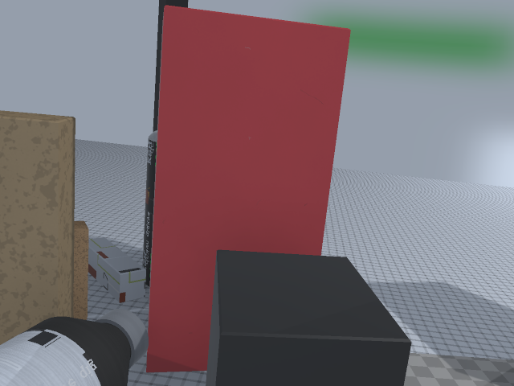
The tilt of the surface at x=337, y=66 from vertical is 0°.
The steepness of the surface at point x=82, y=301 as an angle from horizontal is 90°.
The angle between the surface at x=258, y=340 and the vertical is 1°.
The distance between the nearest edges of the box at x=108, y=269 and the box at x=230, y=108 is 0.018 m.
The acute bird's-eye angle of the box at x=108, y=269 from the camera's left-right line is 51°.
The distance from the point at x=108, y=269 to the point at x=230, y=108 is 0.181 m.
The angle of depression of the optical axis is 13°.
